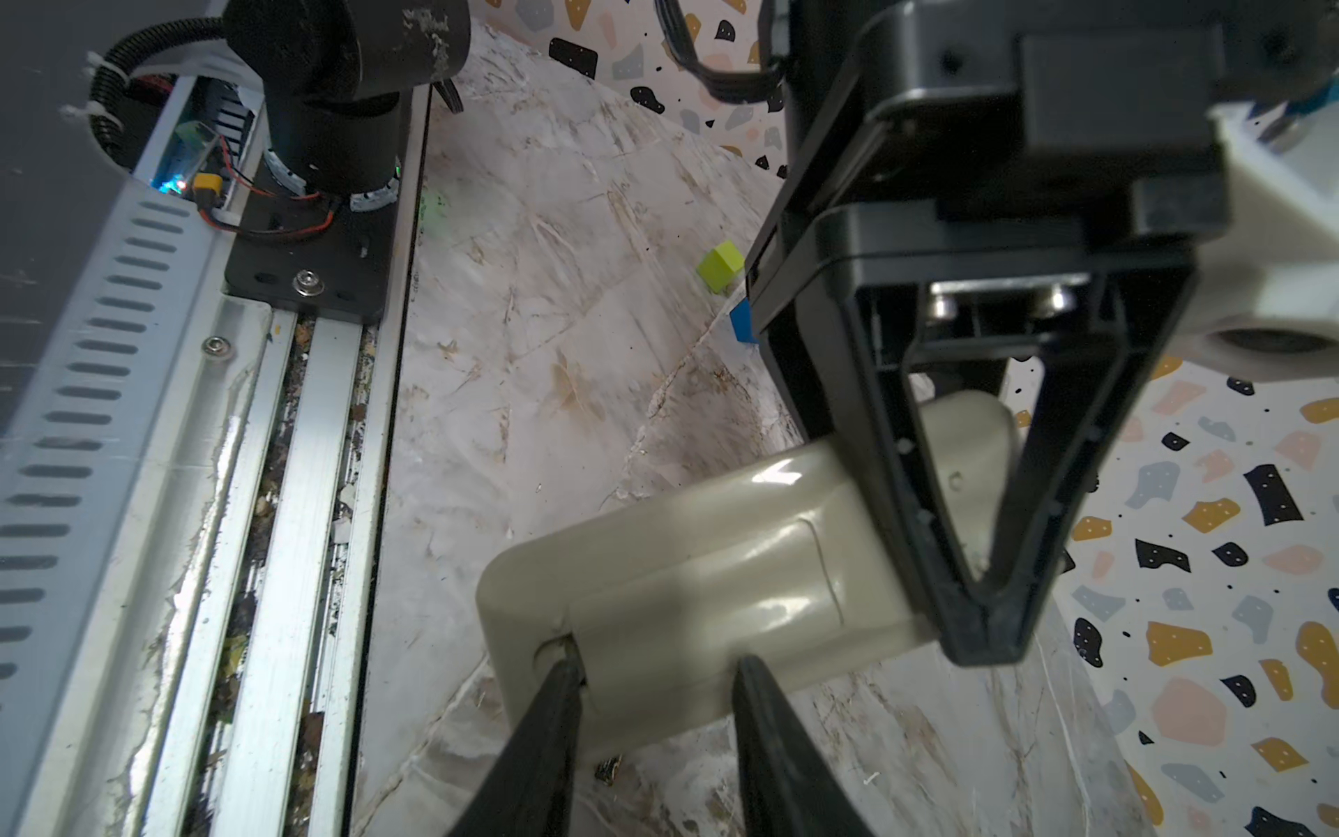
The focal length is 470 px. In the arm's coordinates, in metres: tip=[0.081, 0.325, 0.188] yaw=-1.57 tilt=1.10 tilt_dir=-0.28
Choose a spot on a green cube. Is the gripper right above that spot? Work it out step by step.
Green cube: at (722, 263)
Going straight down, the gripper lands at: (641, 684)
Gap right in the image ~ 0.152 m
Gap up in the image ~ 0.338 m
Image right, in the arm's axes = (cos(yaw), sin(yaw)) = (cos(-1.57), sin(-1.57)) = (0.001, -1.000)
Image up, in the arm's axes = (-sin(yaw), cos(yaw)) = (1.000, 0.001)
Move = gap right * image right + gap up * image up = 0.152 * (0.001, -1.000) + 0.338 * (1.000, 0.001) = (0.338, -0.152) m
New position = tip + move = (0.081, 0.325) + (0.338, -0.152) = (0.419, 0.173) m
Distance to move = sqrt(0.338**2 + (-0.152)**2) = 0.371 m
Lined up (within 0.02 m)? 0.371 >= 0.02, so no
